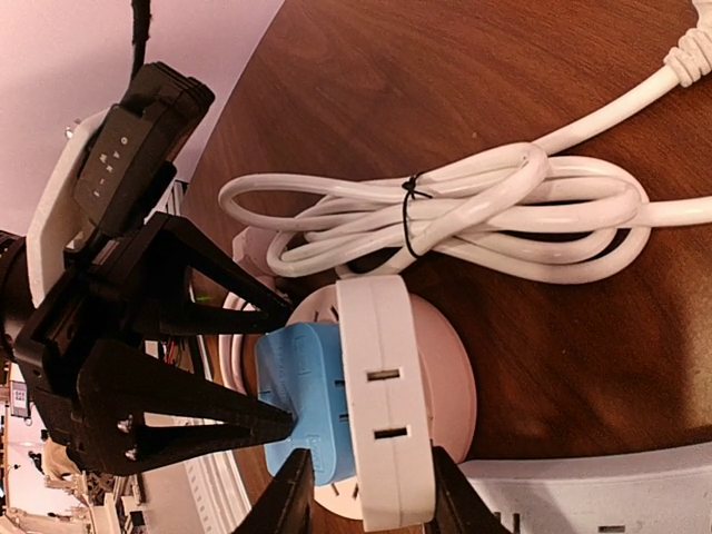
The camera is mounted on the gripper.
- the white plug at (384, 423) depth: 7.9 cm
- range the white plug at (384, 423) to the point at (426, 203): 8.2 cm
- the point at (645, 177) range from camera: 9.8 cm
- camera range to the point at (206, 506): 29.4 cm
